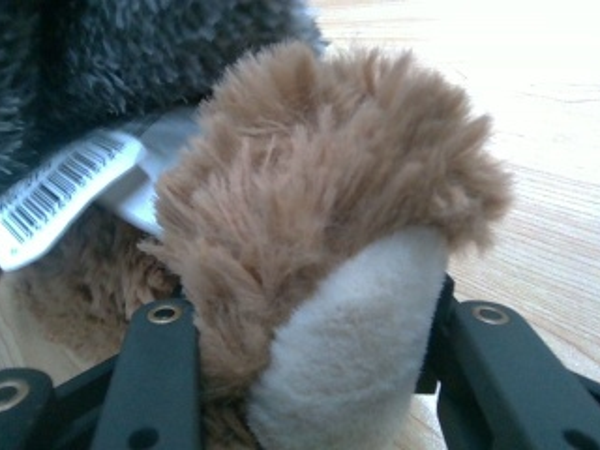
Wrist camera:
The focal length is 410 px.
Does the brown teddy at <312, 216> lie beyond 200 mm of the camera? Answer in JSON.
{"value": false}
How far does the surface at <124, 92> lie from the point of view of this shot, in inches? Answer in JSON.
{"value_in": 4.3}
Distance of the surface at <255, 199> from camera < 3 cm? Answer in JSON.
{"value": false}
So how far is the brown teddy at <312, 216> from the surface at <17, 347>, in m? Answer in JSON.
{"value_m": 0.218}
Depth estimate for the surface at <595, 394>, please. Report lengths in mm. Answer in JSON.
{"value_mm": 65}
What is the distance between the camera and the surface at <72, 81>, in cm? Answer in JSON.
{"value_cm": 10.7}
